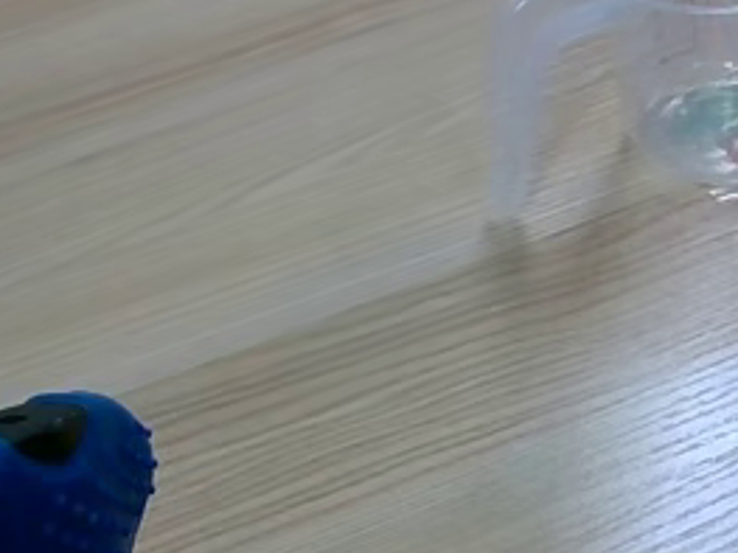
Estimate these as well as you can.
[request] Compare pixel column 691, row 23 with pixel column 85, row 200: which one is closer to the camera?
[reply] pixel column 691, row 23
[request] Work out how far pixel column 531, row 509 is from the camera's viewpoint. Answer in centimeters.
[reply] 32.4 cm
[request] Where along the depth axis is pixel column 267, row 169, counting from the camera? Answer in centimeters.
[reply] 46.0 cm
[request] How far off is pixel column 629, row 150 from whoever took this picture? Answer in centimeters.
[reply] 42.5 cm
[request] Give the depth of pixel column 439, row 147 relative to the camera. Answer in centimeters.
[reply] 44.9 cm
[request] What distance separates pixel column 189, row 1 from the camera? Answer in centimeters.
[reply] 56.0 cm
